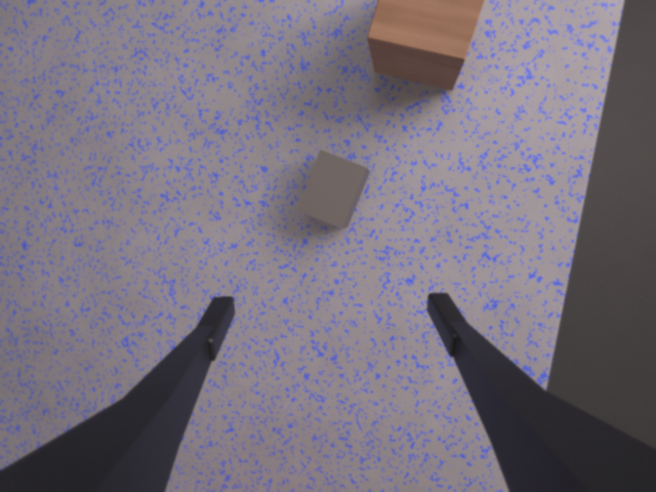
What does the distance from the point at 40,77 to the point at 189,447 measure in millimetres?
354

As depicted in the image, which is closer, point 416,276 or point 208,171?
point 416,276

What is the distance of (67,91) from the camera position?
331 mm

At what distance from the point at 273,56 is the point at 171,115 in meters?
0.097

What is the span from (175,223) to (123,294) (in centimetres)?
8.4

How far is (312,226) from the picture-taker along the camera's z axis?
299 mm

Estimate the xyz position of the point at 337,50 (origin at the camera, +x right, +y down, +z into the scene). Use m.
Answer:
(0.007, -0.145, 0.283)

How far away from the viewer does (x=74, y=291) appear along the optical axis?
35.0cm

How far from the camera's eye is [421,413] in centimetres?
29.6

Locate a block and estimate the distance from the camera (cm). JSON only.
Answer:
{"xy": [333, 190], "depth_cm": 26.6}

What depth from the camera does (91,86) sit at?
0.326 meters

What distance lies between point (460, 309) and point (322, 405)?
13.6cm

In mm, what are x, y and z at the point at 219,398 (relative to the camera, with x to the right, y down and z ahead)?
(-94, 132, 330)

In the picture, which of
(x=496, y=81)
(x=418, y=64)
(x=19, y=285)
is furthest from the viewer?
(x=19, y=285)

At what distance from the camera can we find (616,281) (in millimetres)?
1108

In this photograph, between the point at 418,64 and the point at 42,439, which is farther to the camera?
the point at 42,439

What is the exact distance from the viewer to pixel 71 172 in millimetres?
338

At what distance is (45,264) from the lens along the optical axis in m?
0.353
